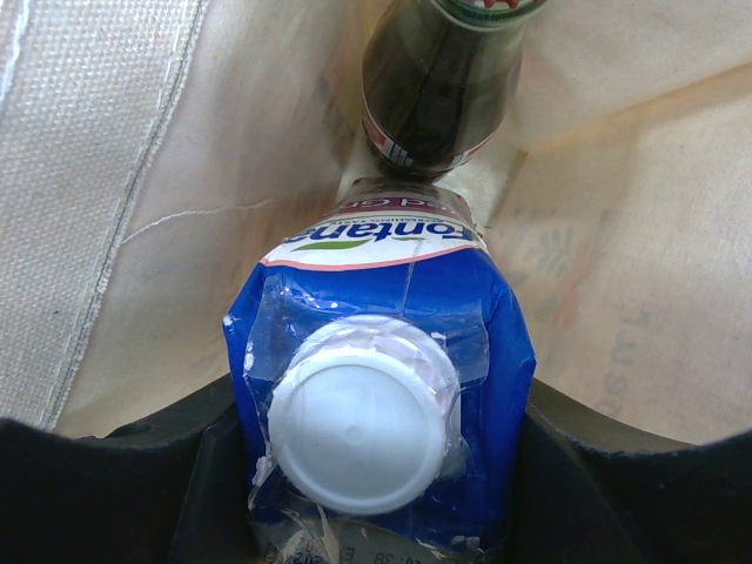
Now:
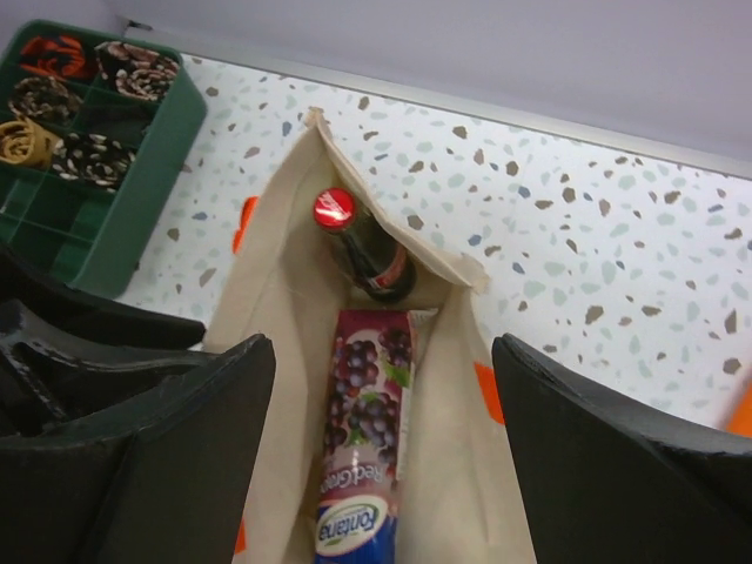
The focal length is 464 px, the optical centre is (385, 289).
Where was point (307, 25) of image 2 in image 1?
out of view
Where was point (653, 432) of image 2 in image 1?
on the gripper
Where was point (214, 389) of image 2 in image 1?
on the gripper
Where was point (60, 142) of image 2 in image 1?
out of view
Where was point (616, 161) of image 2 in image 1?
out of view
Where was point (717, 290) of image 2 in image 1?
out of view
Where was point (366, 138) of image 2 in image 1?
out of view
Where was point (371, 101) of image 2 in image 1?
out of view
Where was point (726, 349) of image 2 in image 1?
out of view
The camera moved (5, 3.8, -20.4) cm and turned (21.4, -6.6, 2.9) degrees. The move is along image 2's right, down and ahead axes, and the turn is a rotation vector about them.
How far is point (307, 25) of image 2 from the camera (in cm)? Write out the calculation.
Same point in image 1: out of view, so can't triangulate
Estimated depth ≈ 56.5 cm
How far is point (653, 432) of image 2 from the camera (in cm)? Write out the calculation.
Same point in image 1: it moves with the camera, so can't triangulate
Estimated depth ≈ 7.2 cm
